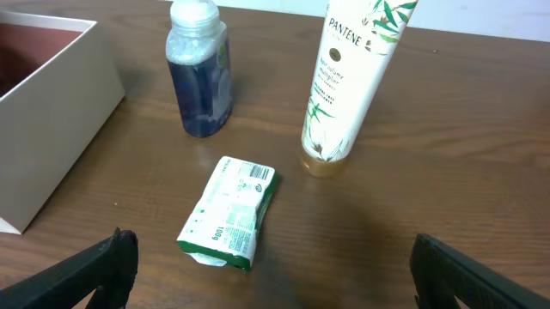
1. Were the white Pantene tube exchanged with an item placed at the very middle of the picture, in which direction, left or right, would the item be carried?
Right
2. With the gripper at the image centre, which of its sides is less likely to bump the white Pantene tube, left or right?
Left
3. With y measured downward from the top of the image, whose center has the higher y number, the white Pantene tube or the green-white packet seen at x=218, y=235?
The green-white packet
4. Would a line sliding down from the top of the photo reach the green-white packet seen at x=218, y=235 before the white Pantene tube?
No
